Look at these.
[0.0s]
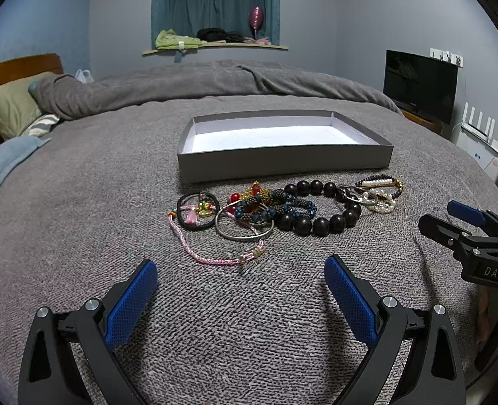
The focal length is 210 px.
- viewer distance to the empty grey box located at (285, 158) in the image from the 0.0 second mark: 23 cm
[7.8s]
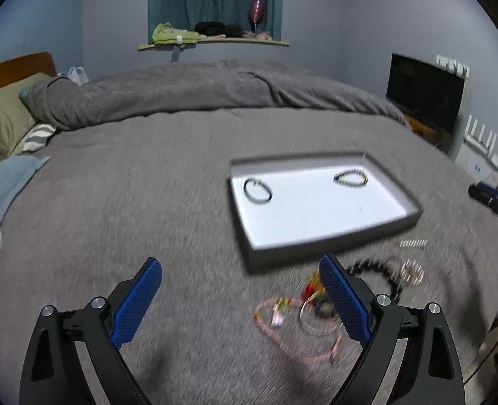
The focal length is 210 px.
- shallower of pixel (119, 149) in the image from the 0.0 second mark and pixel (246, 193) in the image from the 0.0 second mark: pixel (246, 193) in the image from the 0.0 second mark
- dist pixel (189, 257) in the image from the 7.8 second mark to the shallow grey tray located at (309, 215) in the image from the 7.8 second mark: 17 cm
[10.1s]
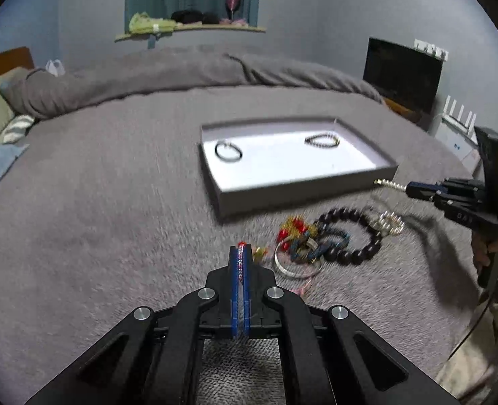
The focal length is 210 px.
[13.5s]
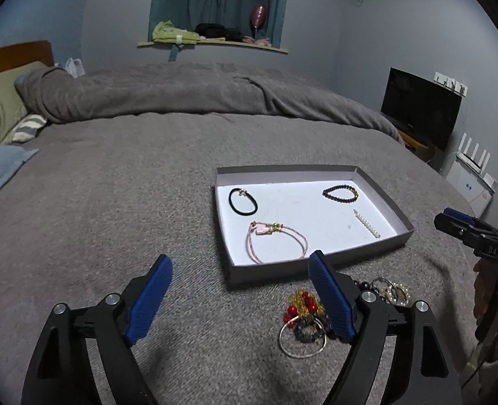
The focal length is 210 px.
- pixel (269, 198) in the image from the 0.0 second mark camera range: 18 cm
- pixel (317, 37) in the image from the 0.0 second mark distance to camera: 185 cm
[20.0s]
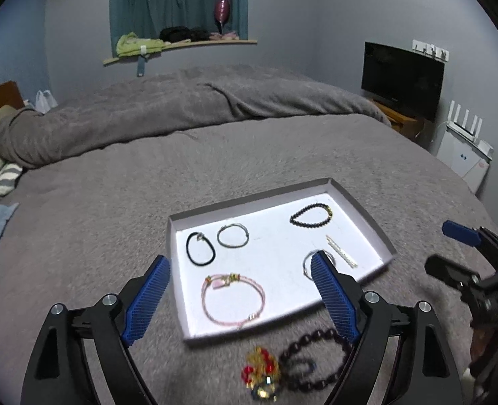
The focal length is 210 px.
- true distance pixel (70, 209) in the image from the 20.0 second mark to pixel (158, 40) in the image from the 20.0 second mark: 204 cm
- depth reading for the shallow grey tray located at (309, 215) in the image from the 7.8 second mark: 29 cm
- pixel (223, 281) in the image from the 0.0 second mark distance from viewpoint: 12 cm
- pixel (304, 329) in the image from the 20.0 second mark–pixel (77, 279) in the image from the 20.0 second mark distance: 34 cm
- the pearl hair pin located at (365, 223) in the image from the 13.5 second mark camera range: 30 cm
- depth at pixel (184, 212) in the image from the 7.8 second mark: 29 cm
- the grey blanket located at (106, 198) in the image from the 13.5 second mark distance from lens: 28 cm
